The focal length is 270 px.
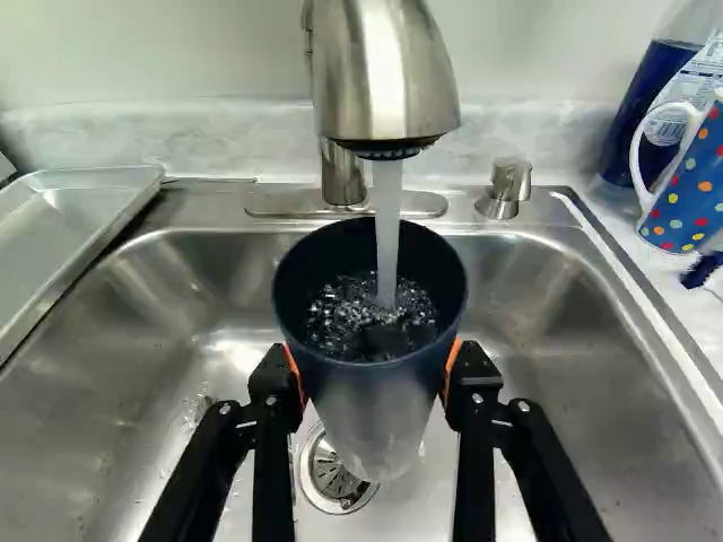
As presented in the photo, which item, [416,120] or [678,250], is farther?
[678,250]

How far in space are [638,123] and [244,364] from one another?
1.827 feet

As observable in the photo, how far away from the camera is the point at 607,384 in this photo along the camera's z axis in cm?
22.7

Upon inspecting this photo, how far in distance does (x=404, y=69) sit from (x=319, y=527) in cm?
41.9

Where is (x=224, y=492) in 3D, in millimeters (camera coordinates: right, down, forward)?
(-59, 84, 106)

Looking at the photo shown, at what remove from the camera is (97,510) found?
0.261m

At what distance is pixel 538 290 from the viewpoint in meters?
0.302

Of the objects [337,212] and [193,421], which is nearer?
[337,212]

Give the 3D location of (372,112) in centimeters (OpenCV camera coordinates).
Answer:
(0.0, -5.2, 8.2)

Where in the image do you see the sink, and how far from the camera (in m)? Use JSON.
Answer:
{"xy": [576, 373], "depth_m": 0.262}

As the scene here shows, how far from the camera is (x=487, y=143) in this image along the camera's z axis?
354mm

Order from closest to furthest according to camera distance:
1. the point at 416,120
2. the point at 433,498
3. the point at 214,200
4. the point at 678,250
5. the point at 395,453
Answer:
the point at 416,120, the point at 395,453, the point at 678,250, the point at 433,498, the point at 214,200

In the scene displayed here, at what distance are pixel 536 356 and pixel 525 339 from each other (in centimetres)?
2.3

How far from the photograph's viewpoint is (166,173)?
396 millimetres

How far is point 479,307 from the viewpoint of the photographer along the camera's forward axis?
14.14 inches

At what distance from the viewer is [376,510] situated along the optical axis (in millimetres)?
312

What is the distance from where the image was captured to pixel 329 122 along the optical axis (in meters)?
0.089

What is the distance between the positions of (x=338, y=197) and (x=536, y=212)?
23.2cm
